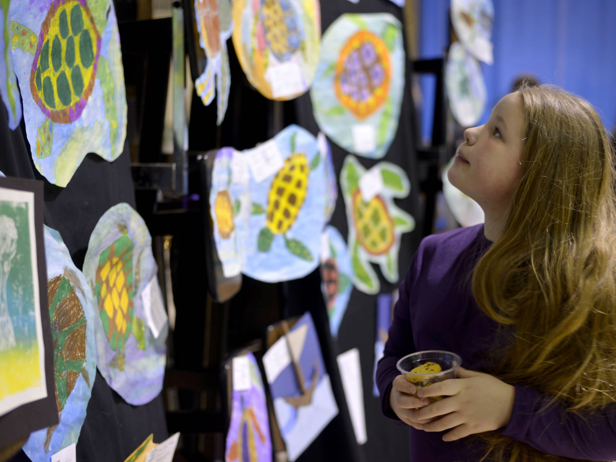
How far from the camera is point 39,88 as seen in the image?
82 centimetres

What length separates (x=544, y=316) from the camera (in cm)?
85

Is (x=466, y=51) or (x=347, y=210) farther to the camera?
(x=466, y=51)

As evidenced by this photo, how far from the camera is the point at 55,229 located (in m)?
0.88

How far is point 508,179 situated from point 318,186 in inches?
32.3

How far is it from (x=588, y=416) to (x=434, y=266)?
36 cm

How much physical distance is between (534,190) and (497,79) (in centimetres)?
346

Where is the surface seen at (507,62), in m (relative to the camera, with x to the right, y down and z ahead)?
(1.45, -1.23, 4.00)

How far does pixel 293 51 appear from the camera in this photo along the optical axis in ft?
5.12

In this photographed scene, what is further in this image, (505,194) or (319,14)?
(319,14)

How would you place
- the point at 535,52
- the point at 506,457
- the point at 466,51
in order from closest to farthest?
the point at 506,457
the point at 466,51
the point at 535,52

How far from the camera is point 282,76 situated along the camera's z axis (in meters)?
1.53

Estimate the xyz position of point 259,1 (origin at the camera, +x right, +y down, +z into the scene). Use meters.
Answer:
(-0.13, -0.59, 1.43)

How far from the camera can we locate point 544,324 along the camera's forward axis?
2.78ft

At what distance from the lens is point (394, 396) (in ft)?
3.01

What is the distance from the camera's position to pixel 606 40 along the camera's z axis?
3864 millimetres

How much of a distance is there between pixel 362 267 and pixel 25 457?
134 cm

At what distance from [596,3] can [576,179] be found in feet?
12.2

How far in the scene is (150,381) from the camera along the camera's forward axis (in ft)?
3.71

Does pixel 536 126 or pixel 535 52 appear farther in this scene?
pixel 535 52

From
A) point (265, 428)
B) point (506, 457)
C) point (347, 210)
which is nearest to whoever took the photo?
point (506, 457)

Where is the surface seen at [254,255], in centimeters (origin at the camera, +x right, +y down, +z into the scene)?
(-14, 7, 147)

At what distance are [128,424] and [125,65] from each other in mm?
825
